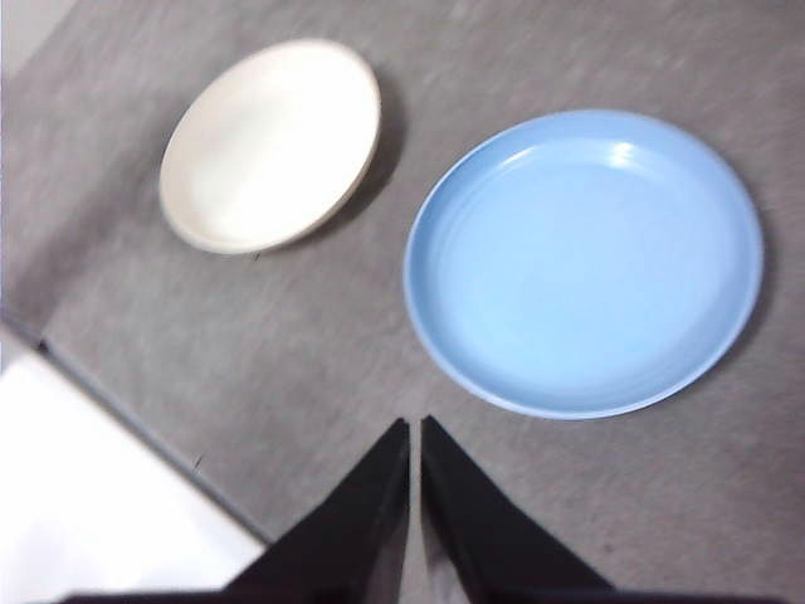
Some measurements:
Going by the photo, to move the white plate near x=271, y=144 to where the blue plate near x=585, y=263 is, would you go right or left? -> Right
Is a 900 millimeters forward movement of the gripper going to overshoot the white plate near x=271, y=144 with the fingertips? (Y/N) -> Y
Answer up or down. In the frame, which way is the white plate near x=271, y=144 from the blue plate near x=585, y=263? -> Up
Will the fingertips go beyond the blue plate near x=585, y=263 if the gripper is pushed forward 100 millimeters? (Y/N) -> N
